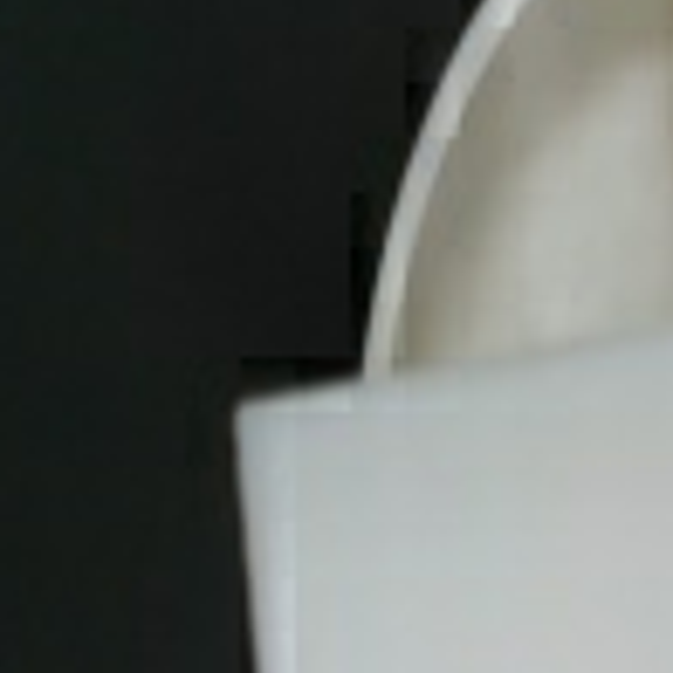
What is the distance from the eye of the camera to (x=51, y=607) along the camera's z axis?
17.2 cm

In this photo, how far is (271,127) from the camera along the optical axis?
0.539 ft

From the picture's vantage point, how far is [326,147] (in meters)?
0.164

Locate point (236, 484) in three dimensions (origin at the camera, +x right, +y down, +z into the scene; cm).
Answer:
(-1.5, 1.3, 16.9)

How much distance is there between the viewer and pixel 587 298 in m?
0.159

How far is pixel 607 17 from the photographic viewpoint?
15.6cm

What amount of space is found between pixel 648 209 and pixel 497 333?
0.082 ft

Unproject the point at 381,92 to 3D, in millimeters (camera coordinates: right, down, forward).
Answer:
(7, -20, 163)

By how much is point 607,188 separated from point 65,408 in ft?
0.274

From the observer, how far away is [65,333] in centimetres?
16.9

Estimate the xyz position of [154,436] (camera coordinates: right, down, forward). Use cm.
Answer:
(-2.7, 0.9, 16.9)

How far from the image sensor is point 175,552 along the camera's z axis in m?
0.170

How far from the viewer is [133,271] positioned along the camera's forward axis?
16.7cm

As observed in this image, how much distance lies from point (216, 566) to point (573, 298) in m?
0.059

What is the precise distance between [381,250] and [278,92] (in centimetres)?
2.0

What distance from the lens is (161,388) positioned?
168 mm
